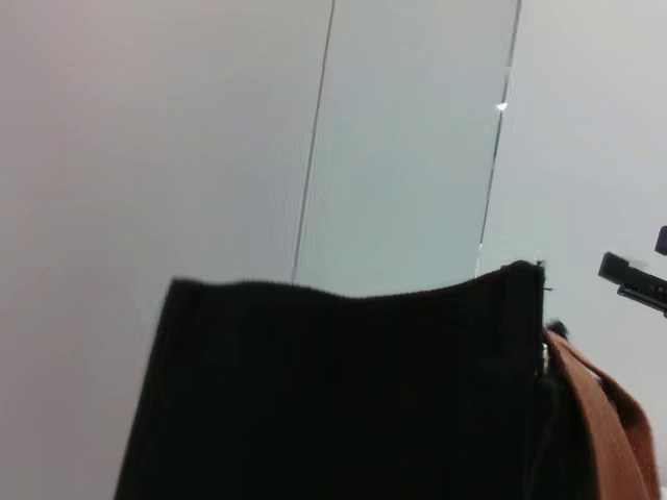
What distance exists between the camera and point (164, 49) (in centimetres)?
48.5

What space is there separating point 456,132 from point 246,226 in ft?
1.314

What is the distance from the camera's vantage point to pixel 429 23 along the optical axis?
0.772 meters

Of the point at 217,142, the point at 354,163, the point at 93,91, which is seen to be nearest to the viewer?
the point at 93,91

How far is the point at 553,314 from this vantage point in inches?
34.95

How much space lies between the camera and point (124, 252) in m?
0.493

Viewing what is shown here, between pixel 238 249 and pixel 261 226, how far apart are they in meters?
0.033

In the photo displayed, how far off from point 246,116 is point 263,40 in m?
0.069

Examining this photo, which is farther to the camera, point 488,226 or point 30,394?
point 488,226

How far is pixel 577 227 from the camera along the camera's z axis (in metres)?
0.877

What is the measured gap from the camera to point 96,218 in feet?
1.530

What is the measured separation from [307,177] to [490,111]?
41.5cm

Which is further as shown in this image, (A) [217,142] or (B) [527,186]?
(B) [527,186]

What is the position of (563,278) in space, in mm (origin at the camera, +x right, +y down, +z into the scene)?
(327, 35, 883)

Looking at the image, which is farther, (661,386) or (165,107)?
(661,386)

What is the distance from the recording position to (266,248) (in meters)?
0.605

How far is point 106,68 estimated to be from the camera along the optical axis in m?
0.453

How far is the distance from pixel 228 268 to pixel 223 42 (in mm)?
195

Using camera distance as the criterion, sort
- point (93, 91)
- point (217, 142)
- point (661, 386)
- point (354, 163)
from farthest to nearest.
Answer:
point (661, 386) → point (354, 163) → point (217, 142) → point (93, 91)

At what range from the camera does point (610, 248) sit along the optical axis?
85.3cm

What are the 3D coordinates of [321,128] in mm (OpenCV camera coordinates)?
(-5, -125, 636)

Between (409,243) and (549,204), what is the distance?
237mm

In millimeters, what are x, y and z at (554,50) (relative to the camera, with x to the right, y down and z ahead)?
(324, -289, 910)
